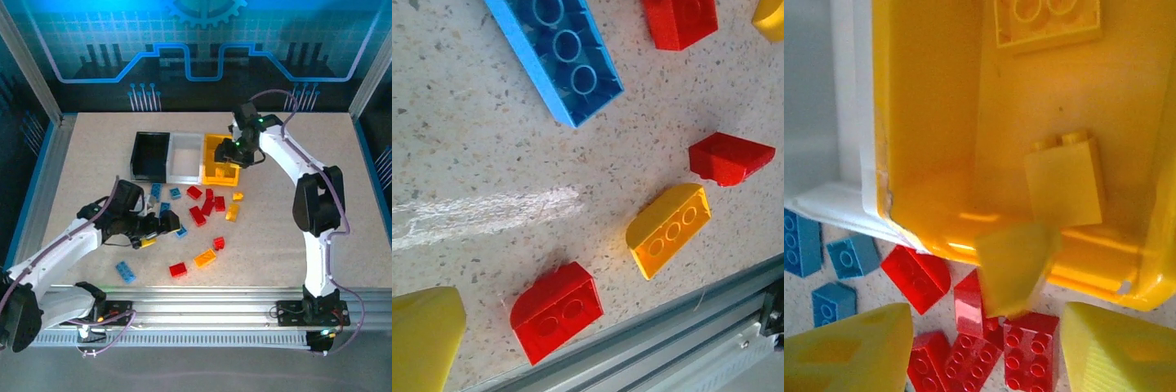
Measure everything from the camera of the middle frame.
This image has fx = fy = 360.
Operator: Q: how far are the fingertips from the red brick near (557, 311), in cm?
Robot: approx. 11.2 cm
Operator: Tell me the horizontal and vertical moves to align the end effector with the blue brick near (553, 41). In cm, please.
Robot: 3.5 cm to the left / 5.7 cm up
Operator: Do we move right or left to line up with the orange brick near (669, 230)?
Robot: right
